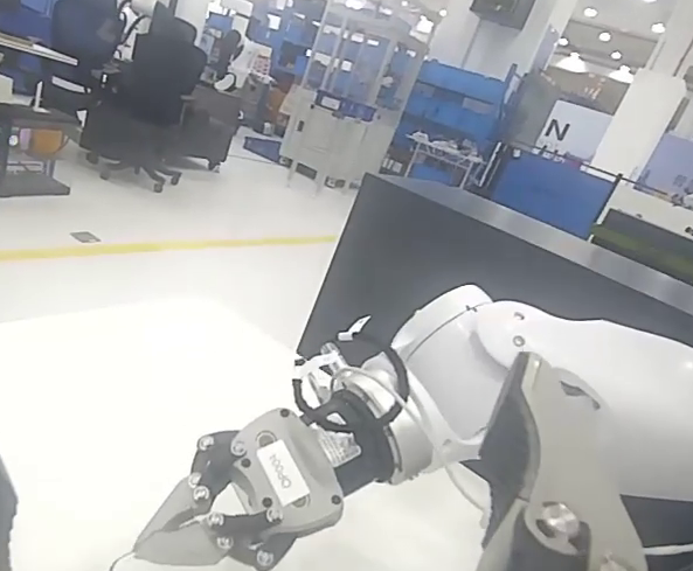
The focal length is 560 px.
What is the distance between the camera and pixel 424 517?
60.1 cm

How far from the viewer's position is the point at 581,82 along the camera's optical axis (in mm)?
7714

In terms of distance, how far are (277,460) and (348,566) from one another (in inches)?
9.27

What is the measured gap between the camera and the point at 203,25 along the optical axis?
4670 mm

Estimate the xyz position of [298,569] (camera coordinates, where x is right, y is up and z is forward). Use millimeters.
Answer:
(-39, -244, 462)

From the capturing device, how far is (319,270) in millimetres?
3576

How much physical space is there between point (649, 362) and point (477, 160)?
21.123 feet

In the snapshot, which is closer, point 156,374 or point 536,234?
point 156,374

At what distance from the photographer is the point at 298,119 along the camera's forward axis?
6432mm

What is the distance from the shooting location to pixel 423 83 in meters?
6.585

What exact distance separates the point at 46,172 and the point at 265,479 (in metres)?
3.239

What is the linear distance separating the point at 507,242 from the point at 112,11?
4.340 metres

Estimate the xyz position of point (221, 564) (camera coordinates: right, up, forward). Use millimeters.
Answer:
(-100, -229, 431)

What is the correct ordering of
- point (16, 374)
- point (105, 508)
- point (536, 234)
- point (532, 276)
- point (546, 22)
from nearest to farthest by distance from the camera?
point (105, 508), point (16, 374), point (532, 276), point (536, 234), point (546, 22)

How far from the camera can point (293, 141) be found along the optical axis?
6.461 metres

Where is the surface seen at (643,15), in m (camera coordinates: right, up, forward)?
(3.511, 3.210, 7.458)

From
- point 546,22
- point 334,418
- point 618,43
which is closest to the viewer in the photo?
point 334,418

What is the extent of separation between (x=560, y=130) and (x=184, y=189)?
4.736 meters

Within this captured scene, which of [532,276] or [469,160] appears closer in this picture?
[532,276]

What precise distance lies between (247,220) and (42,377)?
3.547m

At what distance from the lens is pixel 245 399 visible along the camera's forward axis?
677 mm

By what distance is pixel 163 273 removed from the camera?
8.618 feet

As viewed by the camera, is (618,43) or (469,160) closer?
(469,160)
